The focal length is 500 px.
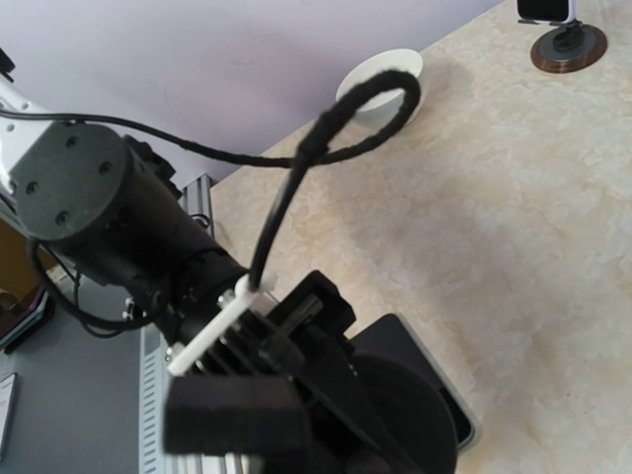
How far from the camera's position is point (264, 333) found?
15.1 centimetres

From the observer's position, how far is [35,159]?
209 millimetres

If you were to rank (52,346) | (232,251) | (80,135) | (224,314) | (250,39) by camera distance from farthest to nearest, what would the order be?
(52,346)
(250,39)
(232,251)
(80,135)
(224,314)

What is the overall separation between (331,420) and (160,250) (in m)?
0.112

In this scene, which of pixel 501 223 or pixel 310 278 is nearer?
pixel 310 278

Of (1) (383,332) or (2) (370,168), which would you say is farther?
(2) (370,168)

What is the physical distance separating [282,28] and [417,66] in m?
0.230

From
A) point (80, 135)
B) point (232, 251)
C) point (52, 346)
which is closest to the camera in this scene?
point (80, 135)

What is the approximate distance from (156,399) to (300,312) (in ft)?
1.356

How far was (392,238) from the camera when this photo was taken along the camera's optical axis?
52.7cm

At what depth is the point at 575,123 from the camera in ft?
1.587

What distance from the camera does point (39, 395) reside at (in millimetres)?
705

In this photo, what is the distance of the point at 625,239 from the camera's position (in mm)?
383

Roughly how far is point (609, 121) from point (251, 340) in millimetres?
472

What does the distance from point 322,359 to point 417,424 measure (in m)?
0.085

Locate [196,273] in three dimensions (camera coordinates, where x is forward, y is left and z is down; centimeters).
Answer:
(24.9, 5.8, 1.8)

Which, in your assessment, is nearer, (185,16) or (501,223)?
(501,223)

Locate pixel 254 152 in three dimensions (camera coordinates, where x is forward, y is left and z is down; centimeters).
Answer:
(84.1, 9.6, -14.3)

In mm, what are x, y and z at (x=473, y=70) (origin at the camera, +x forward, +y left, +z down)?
(627, -213, -219)

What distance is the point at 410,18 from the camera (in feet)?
2.411

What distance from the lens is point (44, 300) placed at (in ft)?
2.652

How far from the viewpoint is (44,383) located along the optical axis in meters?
0.714

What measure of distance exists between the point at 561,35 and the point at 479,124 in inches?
6.42
